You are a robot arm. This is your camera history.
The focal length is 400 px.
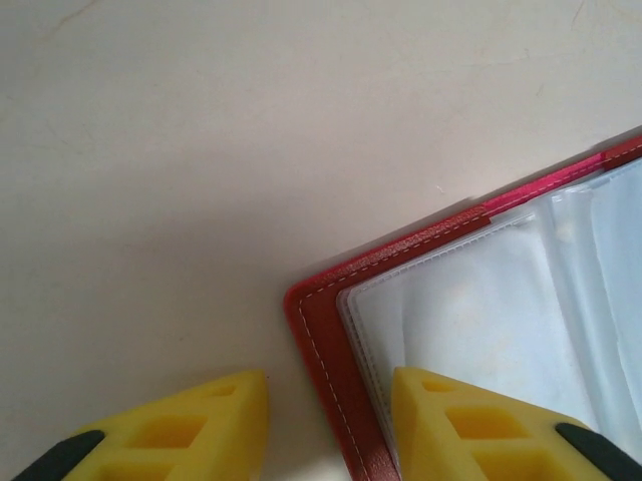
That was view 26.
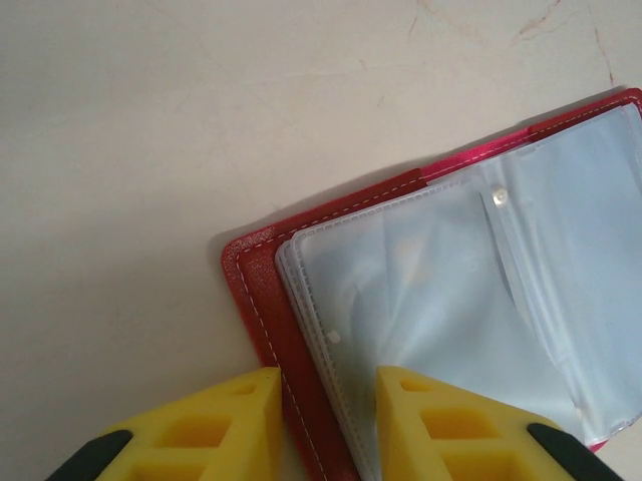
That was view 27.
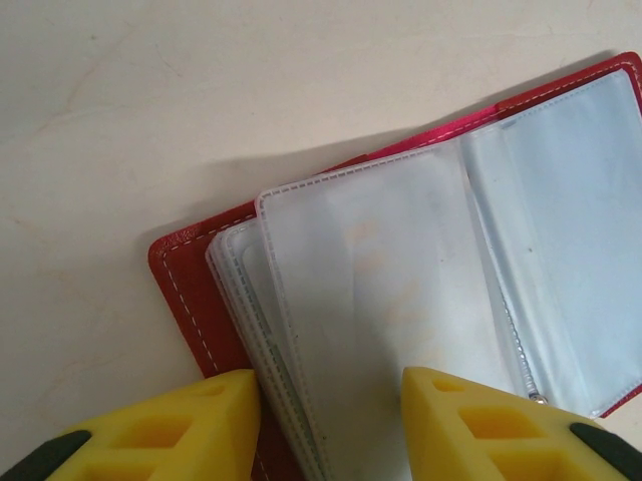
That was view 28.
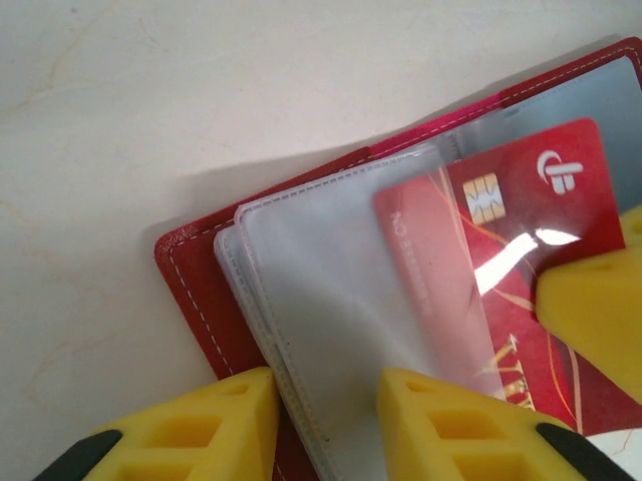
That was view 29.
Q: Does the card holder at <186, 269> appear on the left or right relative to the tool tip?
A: left
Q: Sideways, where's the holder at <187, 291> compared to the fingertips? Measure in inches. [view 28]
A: left by 1.3
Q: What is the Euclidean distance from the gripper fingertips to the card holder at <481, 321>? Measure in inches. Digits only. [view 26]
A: 1.8
